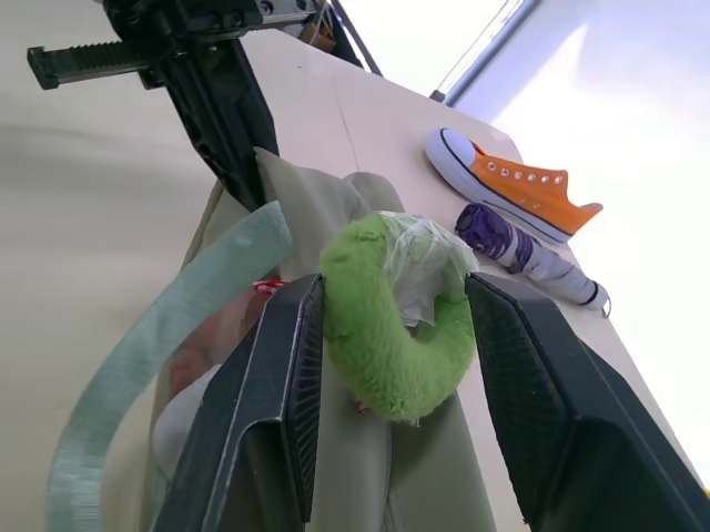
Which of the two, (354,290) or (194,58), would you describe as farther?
(194,58)

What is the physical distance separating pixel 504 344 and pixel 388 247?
0.04 meters

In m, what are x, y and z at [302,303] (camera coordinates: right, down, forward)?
(-0.008, 0.007, 0.078)

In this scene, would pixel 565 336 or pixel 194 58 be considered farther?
pixel 194 58

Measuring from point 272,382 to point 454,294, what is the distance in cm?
6.6

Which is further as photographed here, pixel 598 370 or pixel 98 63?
pixel 98 63

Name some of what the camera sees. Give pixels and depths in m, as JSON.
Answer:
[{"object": "green plush keychain", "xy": [395, 320], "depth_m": 0.101}]

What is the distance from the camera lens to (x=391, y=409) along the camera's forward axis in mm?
105

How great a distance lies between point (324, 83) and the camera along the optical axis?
0.56 meters

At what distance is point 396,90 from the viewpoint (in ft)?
2.15

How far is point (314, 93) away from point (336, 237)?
1.543 feet

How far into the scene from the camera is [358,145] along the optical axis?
20.57 inches

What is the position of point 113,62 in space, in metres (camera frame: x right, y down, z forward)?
(-0.086, -0.074, 0.158)

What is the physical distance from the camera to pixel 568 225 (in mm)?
687

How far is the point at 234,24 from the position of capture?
158 millimetres

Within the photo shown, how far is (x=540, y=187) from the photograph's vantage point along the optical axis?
2.059ft

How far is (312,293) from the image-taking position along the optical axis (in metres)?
0.09

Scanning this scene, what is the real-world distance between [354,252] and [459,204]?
0.52 m
